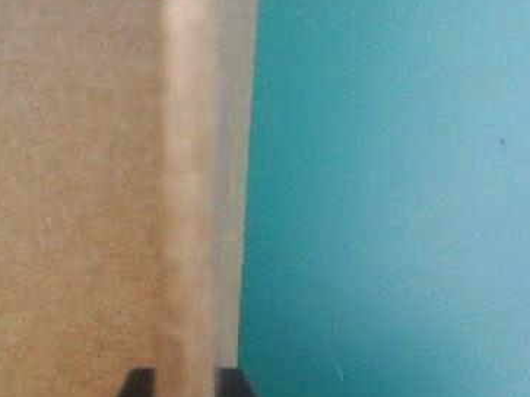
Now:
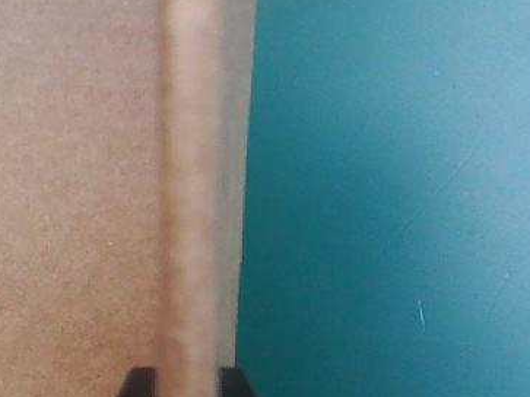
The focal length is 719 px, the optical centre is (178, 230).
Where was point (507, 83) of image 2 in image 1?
[382, 204]
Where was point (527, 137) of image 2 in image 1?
[399, 239]
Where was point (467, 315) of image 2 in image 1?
[372, 368]
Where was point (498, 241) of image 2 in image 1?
[387, 312]
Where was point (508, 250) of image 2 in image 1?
[395, 318]
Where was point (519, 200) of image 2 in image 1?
[398, 283]
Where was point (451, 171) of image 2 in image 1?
[351, 266]
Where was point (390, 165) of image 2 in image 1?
[309, 265]
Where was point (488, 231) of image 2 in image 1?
[380, 306]
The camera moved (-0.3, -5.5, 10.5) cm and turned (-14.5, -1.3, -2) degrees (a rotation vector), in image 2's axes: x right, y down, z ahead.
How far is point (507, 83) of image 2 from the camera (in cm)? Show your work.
Match in image 1: (382, 204)
Lens distortion: small
With the camera's turn undone = (382, 204) rotated by (14.5, 1.3, 2) degrees = (413, 23)
Shift in x = 413 − 507 = -94 px
Pixels from centre = 413 − 178 = 235 px
Depth = (focal length × move right − pixels from centre × move ahead) / shift = (719 × (-0.3) − 235 × 10.5) / (-94) = (-215.7 − 2467.5) / (-94) = -2683.2 / (-94) = 28.5 cm
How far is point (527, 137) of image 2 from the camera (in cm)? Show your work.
Match in image 1: (399, 239)
Lens distortion: small
With the camera's turn undone = (399, 239) rotated by (14.5, 1.3, 2) degrees = (426, 61)
Shift in x = 426 − 527 = -101 px
Pixels from centre = 426 − 178 = 248 px
Depth = (focal length × move right − pixels from centre × move ahead) / shift = (719 × (-0.3) − 248 × 10.5) / (-101) = (-215.7 − 2604) / (-101) = -2819.7 / (-101) = 27.9 cm
